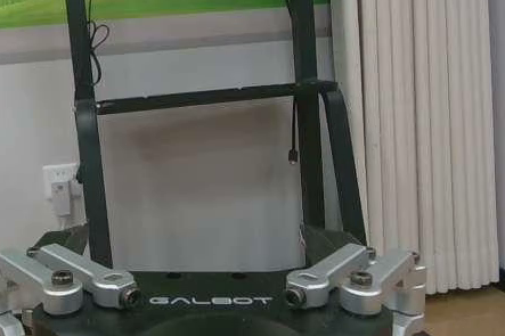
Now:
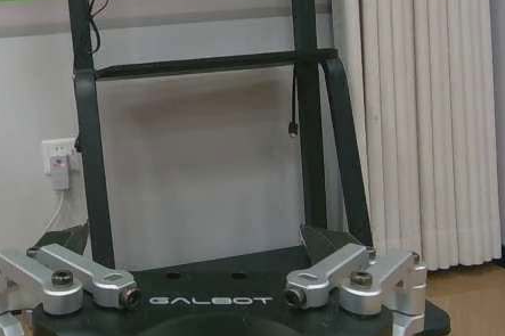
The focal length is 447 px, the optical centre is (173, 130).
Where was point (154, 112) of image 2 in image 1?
[154, 136]
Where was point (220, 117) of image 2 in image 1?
[220, 141]
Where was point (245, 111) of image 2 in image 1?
[245, 134]
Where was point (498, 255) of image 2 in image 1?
[496, 279]
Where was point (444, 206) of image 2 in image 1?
[442, 231]
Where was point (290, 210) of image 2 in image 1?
[289, 232]
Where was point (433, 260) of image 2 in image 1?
[431, 284]
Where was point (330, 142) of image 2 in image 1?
[329, 167]
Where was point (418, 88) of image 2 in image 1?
[418, 114]
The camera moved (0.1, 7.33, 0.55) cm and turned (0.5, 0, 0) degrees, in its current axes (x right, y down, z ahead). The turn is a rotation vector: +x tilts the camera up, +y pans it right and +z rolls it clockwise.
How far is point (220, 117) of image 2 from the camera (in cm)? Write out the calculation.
Match in image 1: (220, 141)
Lens distortion: small
With the camera's turn undone = (220, 141) rotated by (-0.5, 0, 0) degrees = (220, 145)
Disparity in y = 145 - 117 = 28 px
Pixels from centre = 145 - 130 = 15 px
Depth = (focal length × move down - pixels from centre × move ahead) / disparity = (447 × 7.33 - 15 × 0.55) / 28 = (3276.51 - 8.25) / 28 = 3268.26 / 28 = 116.7 cm
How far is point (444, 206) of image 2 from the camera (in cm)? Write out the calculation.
Match in image 1: (442, 231)
Lens distortion: small
With the camera's turn undone = (442, 231) rotated by (-0.5, 0, 0) degrees = (443, 235)
Disparity in y = 235 - 206 = 29 px
Pixels from centre = 235 - 130 = 105 px
Depth = (focal length × move down - pixels from centre × move ahead) / disparity = (447 × 7.33 - 105 × 0.55) / 29 = (3276.51 - 57.75) / 29 = 3218.76 / 29 = 111.0 cm
